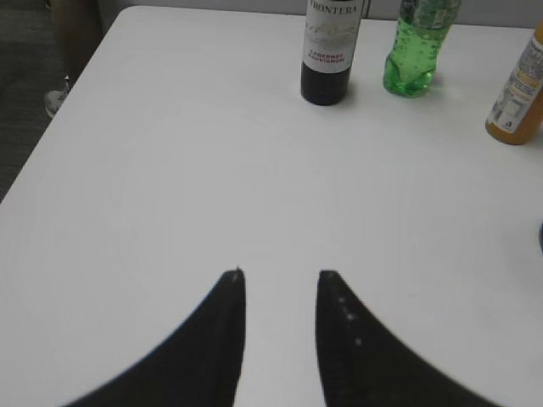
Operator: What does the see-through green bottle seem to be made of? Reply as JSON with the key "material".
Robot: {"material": "plastic"}
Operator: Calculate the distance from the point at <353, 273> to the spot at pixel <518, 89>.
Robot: 26.4 centimetres
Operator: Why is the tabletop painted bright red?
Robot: The tabletop isn't red; it is white.
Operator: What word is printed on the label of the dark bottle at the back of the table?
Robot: The label has the word "FRONTERA" printed on it.
